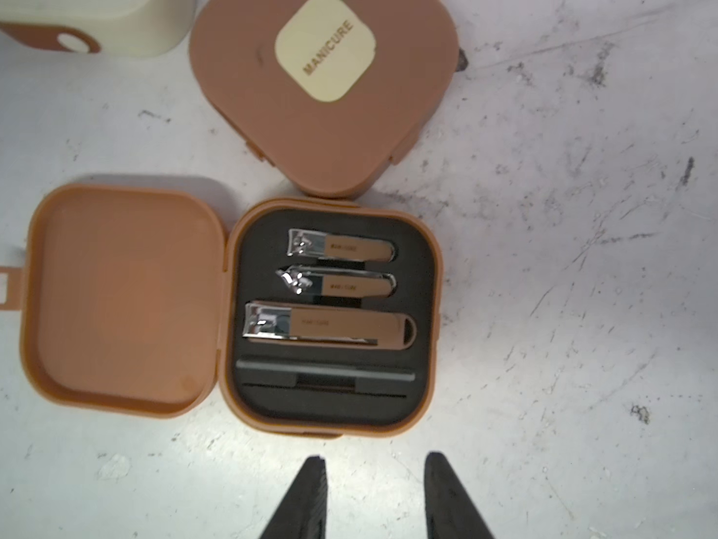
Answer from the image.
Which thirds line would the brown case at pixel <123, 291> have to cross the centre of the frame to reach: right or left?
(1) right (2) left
1
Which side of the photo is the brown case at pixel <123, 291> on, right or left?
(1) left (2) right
1
